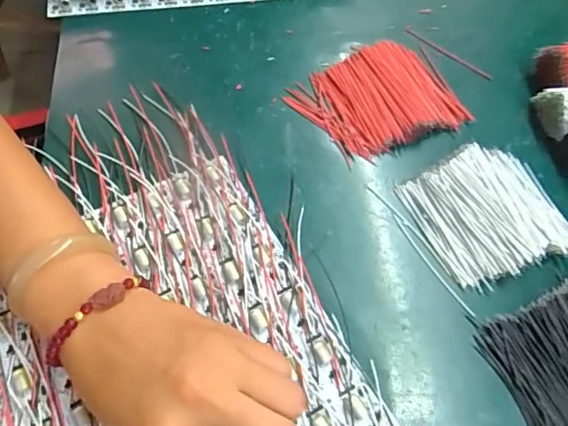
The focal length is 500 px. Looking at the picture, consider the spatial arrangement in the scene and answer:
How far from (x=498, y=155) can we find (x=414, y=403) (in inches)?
7.34

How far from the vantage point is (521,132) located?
39.5 centimetres

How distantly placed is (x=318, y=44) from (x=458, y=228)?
193 millimetres

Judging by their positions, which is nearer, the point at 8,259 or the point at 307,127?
the point at 8,259

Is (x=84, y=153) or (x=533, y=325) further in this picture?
(x=84, y=153)

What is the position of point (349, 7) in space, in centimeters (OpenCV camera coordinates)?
(5.8, -18.4, 45.3)

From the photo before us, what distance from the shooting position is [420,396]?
0.978 feet

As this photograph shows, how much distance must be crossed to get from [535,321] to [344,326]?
0.12 meters

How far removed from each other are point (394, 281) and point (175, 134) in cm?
18.7

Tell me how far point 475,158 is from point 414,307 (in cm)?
11.6

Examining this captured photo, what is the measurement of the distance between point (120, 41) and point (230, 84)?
107mm

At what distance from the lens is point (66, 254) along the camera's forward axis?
0.26 meters

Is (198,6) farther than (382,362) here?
Yes

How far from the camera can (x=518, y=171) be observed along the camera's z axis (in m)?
0.37

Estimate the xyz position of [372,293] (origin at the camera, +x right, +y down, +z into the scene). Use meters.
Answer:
(0.056, 0.052, 0.325)

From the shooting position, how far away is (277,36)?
0.43m

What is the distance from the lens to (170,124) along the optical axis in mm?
376

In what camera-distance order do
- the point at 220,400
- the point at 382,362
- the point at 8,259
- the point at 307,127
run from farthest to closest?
the point at 307,127
the point at 382,362
the point at 8,259
the point at 220,400

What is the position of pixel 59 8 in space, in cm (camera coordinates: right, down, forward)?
(-19.3, -17.6, 42.2)

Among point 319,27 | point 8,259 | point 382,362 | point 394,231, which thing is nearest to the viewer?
point 8,259

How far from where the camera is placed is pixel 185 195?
0.34 m

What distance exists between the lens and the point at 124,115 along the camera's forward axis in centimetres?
37.5

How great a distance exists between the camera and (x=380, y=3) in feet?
1.51
